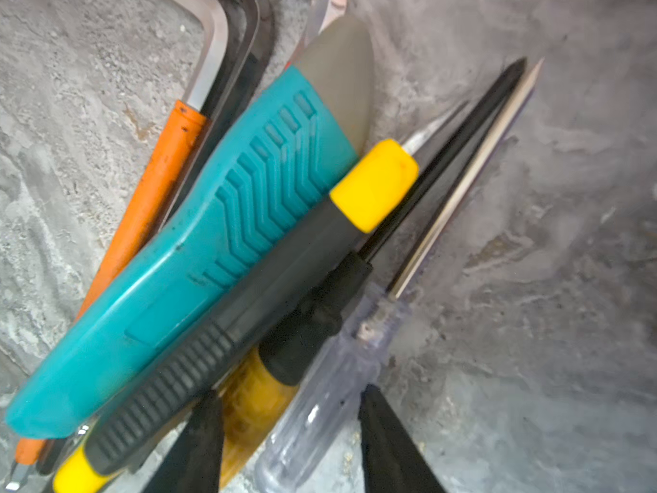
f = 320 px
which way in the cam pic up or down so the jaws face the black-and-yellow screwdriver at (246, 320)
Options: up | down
up
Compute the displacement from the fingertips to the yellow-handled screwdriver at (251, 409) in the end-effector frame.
0.009 meters left, 0.003 meters down, 0.001 meters forward.
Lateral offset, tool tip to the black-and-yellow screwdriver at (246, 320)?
0.009 meters left.
